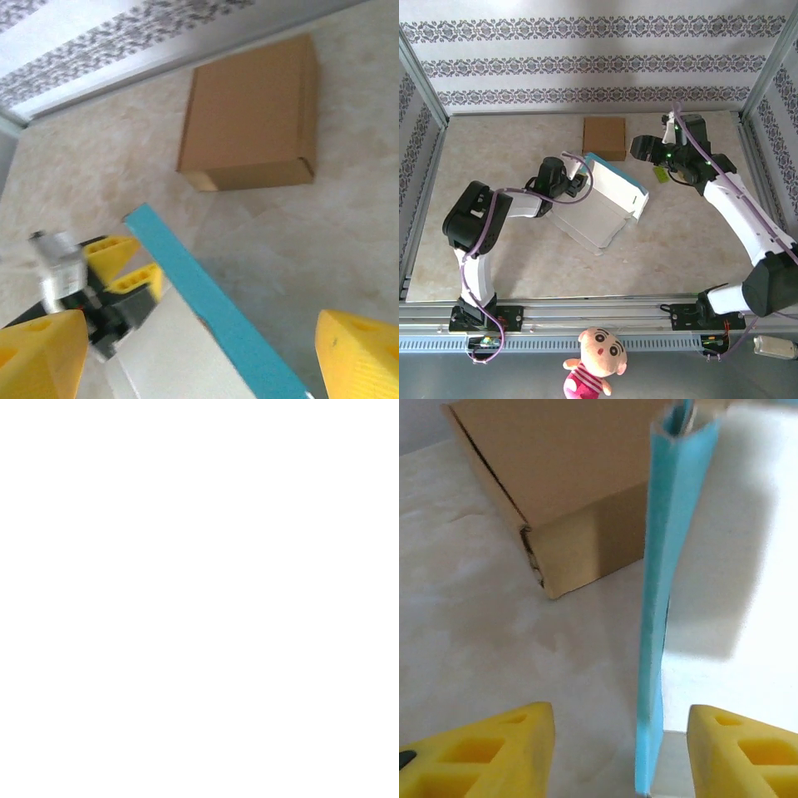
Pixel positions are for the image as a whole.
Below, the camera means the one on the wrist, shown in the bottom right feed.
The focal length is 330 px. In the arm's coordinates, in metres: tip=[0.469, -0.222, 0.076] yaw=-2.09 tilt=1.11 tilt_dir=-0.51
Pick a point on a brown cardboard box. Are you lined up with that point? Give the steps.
Brown cardboard box: pixel (565, 482)
Where the gripper would land, going straight down: (623, 763)
Offset right in the picture ≈ -0.028 m
Offset up in the picture ≈ 0.124 m
Picture right, in the arm's axes = (cos(yaw), sin(yaw)) = (cos(-2.09), sin(-2.09)) = (-0.496, -0.868)
Picture up, in the arm's axes = (-sin(yaw), cos(yaw)) = (0.868, -0.496)
Move = offset right * picture right + offset up * picture up = -0.028 * (-0.496, -0.868) + 0.124 * (0.868, -0.496) = (0.122, -0.037) m
Goal = tip + move = (0.469, -0.222) + (0.122, -0.037) = (0.591, -0.259) m
Distance to move = sqrt(0.122^2 + (-0.037)^2) = 0.127 m
Lined up (within 0.02 m)? 0.127 >= 0.02, so no
